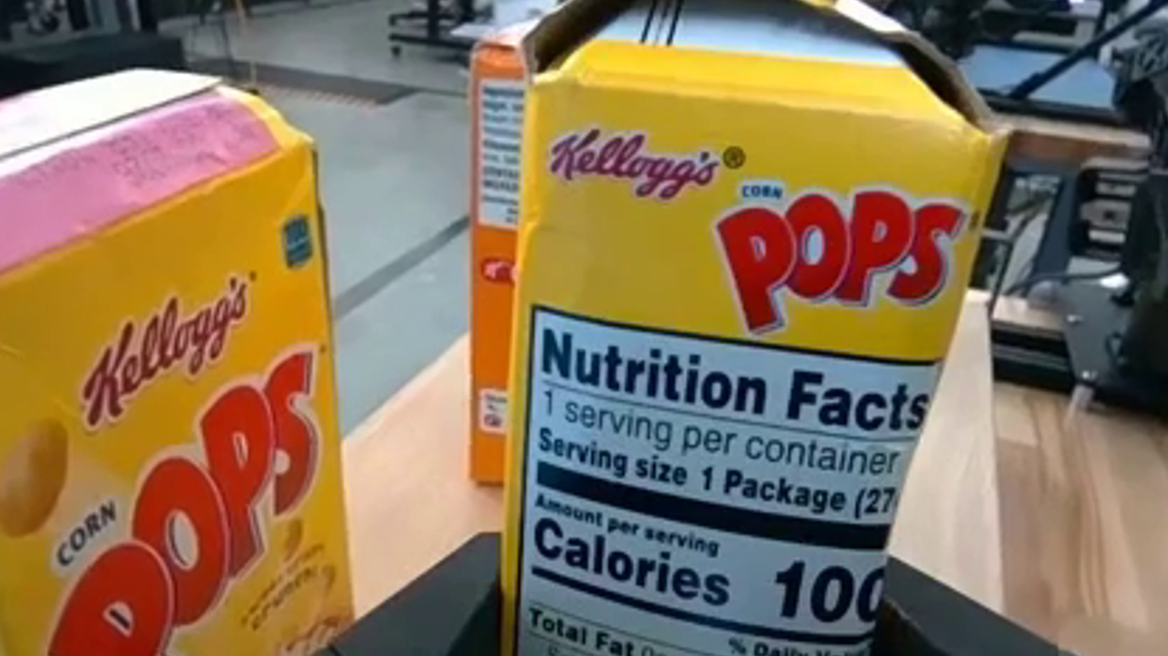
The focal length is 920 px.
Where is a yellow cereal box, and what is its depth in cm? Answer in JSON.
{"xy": [764, 144], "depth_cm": 6.9}
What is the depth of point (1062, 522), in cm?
53.0
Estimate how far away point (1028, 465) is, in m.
0.58
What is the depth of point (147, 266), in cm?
10.6
